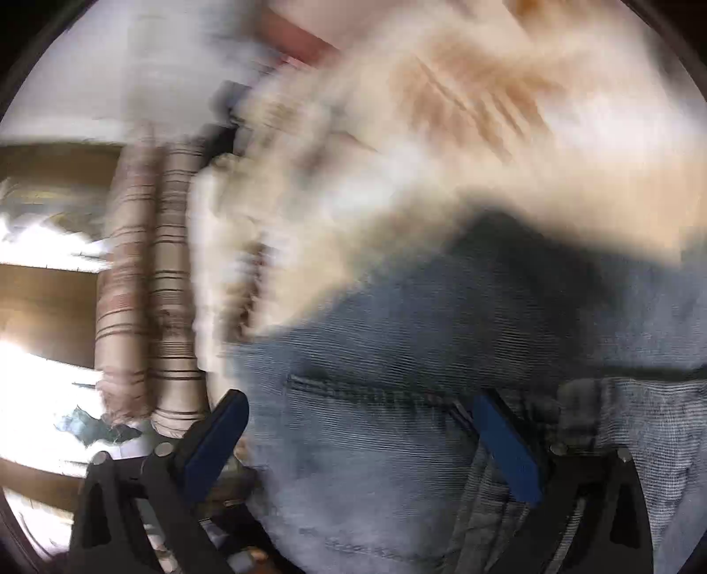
Can the camera see the jeans right now? Write 1 for yes and 0 for no.
Answer:
1
Which is more close to camera, point (435, 277) or point (205, 369)?
Answer:
Point (435, 277)
Depth of point (472, 234) from the viewer? Use mm.
Answer:
109 mm
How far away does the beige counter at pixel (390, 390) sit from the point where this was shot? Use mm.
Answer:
Not found
